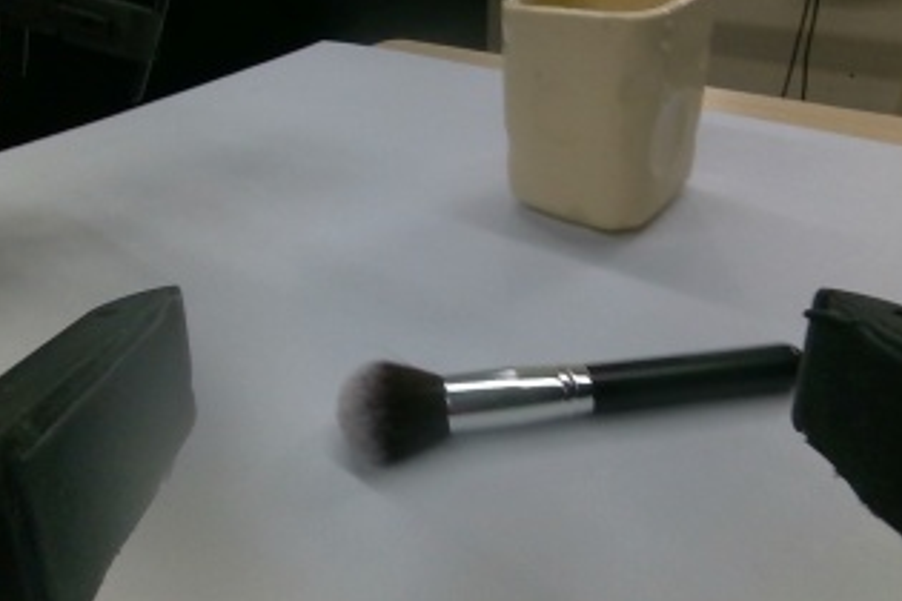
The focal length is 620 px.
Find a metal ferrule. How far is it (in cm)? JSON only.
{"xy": [496, 399], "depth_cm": 21.3}
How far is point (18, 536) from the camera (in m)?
0.056
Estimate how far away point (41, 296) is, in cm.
32.2
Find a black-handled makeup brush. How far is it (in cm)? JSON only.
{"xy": [408, 404], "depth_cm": 20.9}
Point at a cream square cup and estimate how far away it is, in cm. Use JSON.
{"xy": [605, 30], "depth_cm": 25.7}
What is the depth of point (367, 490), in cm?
20.5
